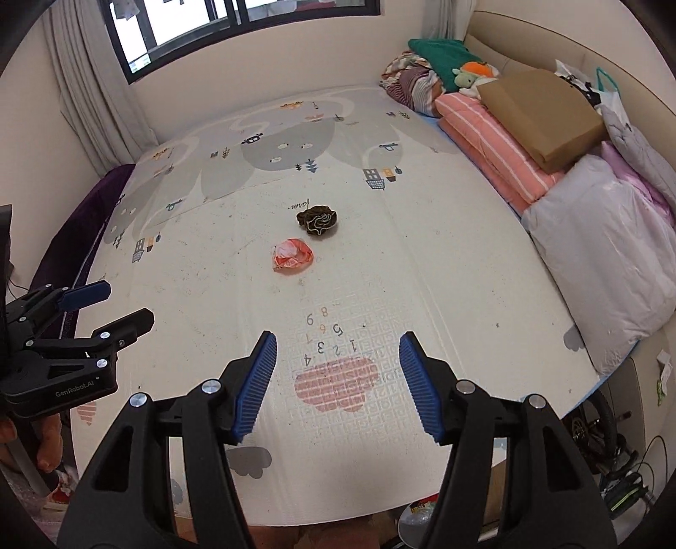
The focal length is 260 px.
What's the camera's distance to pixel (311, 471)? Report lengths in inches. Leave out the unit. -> 14.8
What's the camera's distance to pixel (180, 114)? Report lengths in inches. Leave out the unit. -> 45.1
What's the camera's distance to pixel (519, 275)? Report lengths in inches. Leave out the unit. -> 21.7
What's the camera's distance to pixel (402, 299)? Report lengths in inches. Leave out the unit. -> 21.7
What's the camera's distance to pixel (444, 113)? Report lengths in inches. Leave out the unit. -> 32.7
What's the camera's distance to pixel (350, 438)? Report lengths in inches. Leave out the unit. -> 16.1
